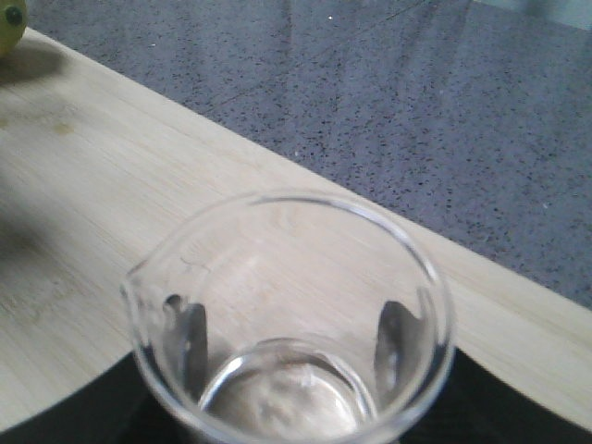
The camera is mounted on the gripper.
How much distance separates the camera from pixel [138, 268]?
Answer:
About 0.148 meters
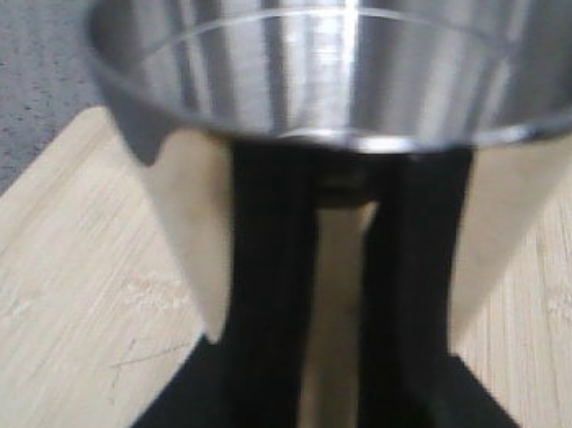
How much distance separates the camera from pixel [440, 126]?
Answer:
About 0.096 meters
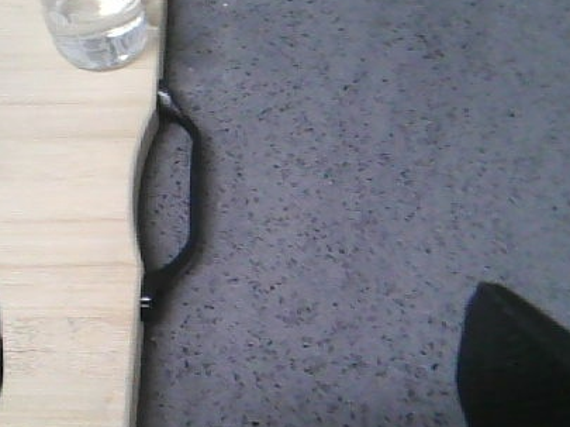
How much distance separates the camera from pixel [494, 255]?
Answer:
About 0.293 meters
